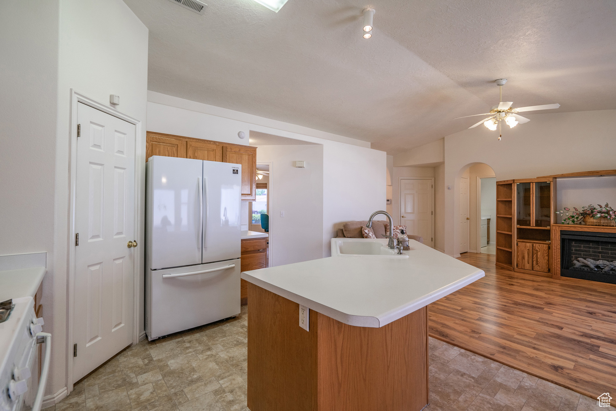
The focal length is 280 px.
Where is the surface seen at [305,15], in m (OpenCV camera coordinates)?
(-0.02, -1.59, 2.33)

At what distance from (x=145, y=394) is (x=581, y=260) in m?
6.06

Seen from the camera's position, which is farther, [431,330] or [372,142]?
[372,142]

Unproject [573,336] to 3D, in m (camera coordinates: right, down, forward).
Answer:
(2.48, 1.22, 2.59)

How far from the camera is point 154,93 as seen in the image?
3.36 m

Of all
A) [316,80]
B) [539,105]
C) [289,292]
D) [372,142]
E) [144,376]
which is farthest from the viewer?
[372,142]

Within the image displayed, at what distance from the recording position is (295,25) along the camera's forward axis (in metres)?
2.44

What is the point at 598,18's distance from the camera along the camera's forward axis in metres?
2.29

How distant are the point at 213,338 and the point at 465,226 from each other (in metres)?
6.78

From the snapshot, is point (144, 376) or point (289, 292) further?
point (144, 376)

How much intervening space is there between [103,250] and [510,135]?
6.73 m

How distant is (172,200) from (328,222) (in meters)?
3.11

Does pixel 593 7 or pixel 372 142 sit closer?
pixel 593 7

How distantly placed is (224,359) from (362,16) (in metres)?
3.02

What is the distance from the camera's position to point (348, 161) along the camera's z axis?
18.4ft

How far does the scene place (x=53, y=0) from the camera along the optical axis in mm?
1700

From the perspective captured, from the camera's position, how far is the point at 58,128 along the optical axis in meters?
1.72

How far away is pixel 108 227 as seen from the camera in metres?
2.11

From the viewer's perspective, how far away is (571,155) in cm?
483

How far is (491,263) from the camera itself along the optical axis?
19.4ft

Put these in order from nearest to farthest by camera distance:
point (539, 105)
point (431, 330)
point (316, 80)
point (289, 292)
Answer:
point (289, 292), point (431, 330), point (316, 80), point (539, 105)

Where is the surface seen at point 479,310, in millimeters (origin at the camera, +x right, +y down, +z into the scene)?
(1996, 1222, 3244)

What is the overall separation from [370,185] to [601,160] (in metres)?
3.78
